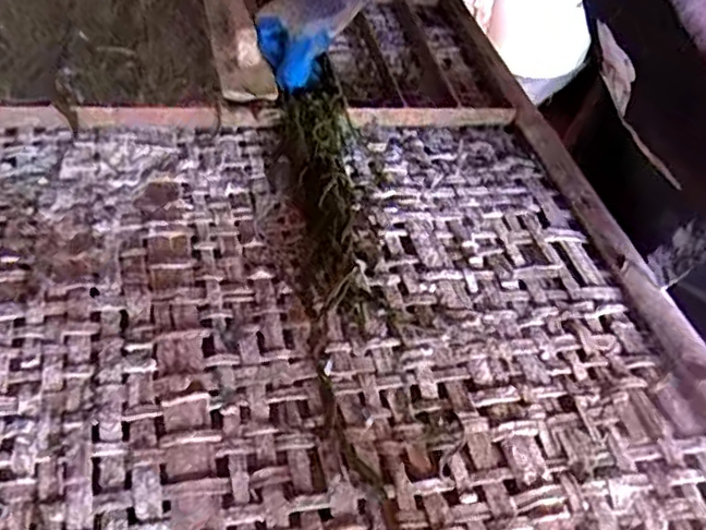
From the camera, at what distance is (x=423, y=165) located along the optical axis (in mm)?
625

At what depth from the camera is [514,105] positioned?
2.229 feet

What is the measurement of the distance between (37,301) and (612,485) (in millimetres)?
386

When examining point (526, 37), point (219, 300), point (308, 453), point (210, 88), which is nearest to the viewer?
point (308, 453)

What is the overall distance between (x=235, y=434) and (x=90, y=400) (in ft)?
0.290

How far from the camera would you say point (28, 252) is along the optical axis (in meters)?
0.481

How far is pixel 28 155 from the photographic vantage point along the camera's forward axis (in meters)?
0.547

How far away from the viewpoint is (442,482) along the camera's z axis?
1.314 ft

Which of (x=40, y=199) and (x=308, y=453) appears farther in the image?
(x=40, y=199)

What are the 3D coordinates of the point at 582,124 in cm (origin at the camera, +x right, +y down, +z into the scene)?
(53.7, -32.8, 158.6)

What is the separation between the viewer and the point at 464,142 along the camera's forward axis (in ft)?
2.167

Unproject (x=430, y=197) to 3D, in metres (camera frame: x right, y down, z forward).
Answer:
(0.068, -0.058, 0.590)

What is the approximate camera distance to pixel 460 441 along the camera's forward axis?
1.380 feet

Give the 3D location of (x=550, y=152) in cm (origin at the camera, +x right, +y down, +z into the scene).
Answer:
(18.9, -10.8, 64.6)

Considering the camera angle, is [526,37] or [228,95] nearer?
[228,95]

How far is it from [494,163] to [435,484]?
341 millimetres

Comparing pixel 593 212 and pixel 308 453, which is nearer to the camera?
pixel 308 453

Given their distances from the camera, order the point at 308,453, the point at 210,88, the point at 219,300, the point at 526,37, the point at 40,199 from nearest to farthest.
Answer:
1. the point at 308,453
2. the point at 219,300
3. the point at 40,199
4. the point at 210,88
5. the point at 526,37

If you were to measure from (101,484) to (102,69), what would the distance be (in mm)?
369

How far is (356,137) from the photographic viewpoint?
62.6 centimetres

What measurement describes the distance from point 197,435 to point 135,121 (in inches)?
12.06

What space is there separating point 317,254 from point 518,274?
16.1 cm

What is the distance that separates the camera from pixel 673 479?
0.432 meters
